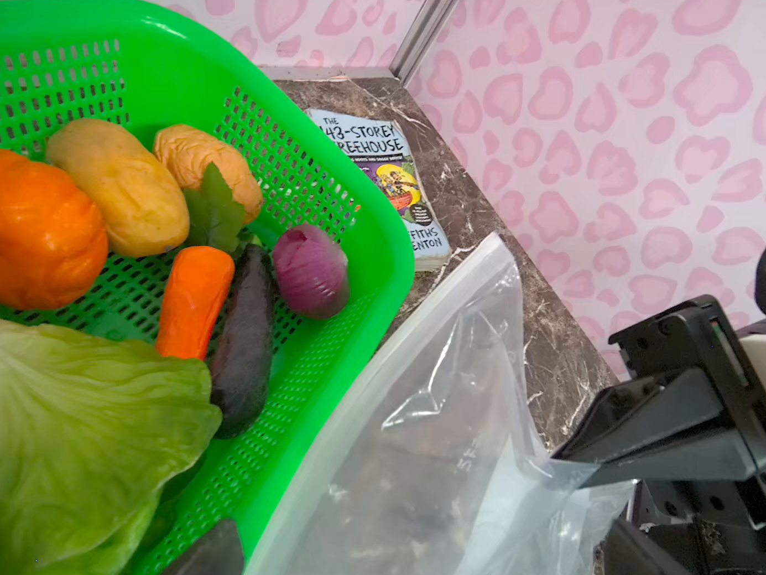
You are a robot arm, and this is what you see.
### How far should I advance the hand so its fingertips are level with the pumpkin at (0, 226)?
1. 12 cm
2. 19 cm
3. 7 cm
1

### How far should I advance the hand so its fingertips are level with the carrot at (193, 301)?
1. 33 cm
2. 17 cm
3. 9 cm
2

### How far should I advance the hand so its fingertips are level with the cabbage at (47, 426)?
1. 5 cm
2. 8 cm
1

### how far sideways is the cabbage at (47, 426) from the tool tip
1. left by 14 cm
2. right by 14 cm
1

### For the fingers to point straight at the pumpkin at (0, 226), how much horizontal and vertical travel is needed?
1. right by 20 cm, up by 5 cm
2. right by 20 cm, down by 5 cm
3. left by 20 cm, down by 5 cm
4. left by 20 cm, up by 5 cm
4

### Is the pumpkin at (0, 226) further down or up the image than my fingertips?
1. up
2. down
1

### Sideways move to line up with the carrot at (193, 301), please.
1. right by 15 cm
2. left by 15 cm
2

